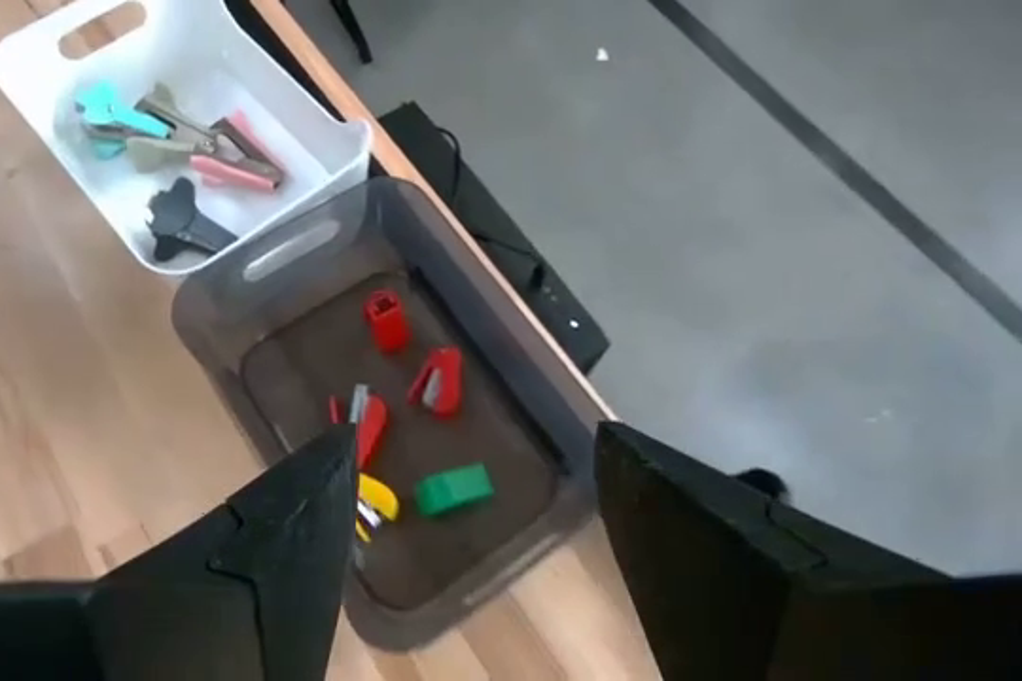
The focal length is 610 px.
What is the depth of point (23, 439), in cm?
33.6
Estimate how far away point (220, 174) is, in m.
0.386
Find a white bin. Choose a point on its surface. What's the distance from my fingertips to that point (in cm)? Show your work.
Where the fingertips would meet: at (486, 444), depth ≈ 10.9 cm
White bin: at (192, 50), depth ≈ 40.7 cm
Forward = object depth - fingertip depth = 40.7 - 10.9 = 29.8 cm
Right of the fingertips ≈ -16.8 cm
Down from the fingertips ≈ -21.3 cm
Distance = √(forward² + right² + down²) = √(29.8² + (-16.8)² + (-21.3)²) = 40.3 cm
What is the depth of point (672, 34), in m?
1.653
